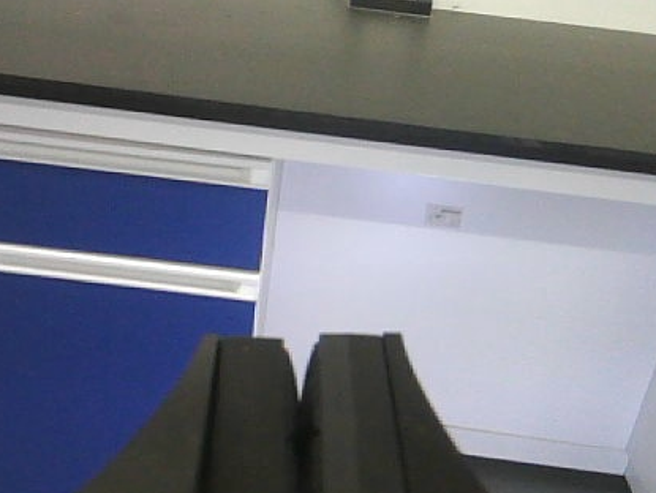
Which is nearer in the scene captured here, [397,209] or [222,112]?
[222,112]

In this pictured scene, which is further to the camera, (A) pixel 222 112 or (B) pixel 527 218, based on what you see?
(B) pixel 527 218

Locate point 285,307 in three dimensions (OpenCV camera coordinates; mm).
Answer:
(-74, 105, 1359)

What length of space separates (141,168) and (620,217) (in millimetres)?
783

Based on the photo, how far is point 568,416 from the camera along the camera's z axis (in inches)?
57.04

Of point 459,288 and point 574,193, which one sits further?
point 459,288

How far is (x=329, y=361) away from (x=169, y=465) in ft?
0.09

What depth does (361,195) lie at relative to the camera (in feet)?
4.12

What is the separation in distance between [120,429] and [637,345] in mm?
871

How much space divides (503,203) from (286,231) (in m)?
0.35

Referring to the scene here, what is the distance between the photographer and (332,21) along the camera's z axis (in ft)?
4.05

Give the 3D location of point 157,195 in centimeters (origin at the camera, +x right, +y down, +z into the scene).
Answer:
(-19.5, -5.9, 88.3)

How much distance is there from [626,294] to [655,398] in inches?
7.85

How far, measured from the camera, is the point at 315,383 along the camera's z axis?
101mm

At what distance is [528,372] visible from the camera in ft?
4.62

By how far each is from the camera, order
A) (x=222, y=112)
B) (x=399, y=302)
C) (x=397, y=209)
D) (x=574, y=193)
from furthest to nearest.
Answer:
1. (x=399, y=302)
2. (x=397, y=209)
3. (x=574, y=193)
4. (x=222, y=112)

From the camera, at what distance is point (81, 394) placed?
1006mm

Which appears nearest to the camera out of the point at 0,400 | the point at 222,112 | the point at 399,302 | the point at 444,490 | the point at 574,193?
the point at 444,490

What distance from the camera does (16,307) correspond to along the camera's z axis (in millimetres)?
952

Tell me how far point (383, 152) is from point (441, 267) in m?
0.52

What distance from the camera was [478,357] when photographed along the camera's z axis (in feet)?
4.58

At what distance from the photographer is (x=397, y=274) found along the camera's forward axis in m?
1.32

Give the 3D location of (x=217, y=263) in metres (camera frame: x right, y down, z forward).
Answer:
(-0.131, 0.020, 0.920)
